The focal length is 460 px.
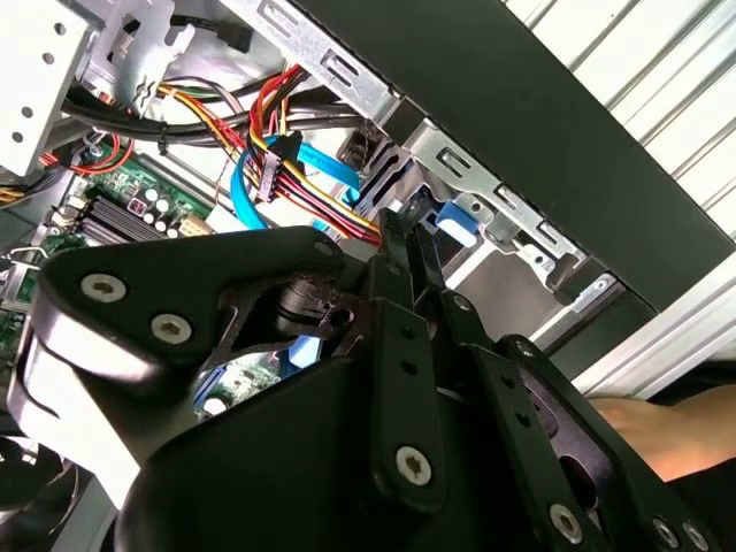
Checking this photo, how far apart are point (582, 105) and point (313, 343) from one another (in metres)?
0.136

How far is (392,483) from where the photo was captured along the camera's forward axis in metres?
0.060

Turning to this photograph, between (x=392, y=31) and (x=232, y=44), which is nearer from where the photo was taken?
(x=392, y=31)

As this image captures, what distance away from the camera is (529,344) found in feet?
0.410

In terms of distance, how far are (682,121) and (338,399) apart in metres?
0.348

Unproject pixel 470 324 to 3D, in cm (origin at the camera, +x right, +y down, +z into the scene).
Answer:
(2.8, 1.4, 12.1)

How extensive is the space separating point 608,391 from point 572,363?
296 mm

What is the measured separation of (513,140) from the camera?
0.143 m

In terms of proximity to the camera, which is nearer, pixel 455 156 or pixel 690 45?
pixel 455 156

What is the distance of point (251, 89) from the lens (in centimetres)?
28.9

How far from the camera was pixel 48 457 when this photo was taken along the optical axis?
0.346m

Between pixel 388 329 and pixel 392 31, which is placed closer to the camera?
pixel 388 329

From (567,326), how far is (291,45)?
0.479 ft

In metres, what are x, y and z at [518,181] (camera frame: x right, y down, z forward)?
(0.050, -0.031, 0.150)

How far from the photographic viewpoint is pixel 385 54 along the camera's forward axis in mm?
130

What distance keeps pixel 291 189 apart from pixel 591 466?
121 mm

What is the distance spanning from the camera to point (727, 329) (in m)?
0.396

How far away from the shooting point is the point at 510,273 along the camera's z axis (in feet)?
0.861

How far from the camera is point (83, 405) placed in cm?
6.7

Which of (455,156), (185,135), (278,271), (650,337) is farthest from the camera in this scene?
(650,337)

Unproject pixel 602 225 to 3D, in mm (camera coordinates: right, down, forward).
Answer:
(82, -17, 158)

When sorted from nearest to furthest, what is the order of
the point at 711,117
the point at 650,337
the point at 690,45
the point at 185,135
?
the point at 185,135 < the point at 690,45 < the point at 711,117 < the point at 650,337

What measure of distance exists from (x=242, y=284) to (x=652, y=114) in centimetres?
33.3
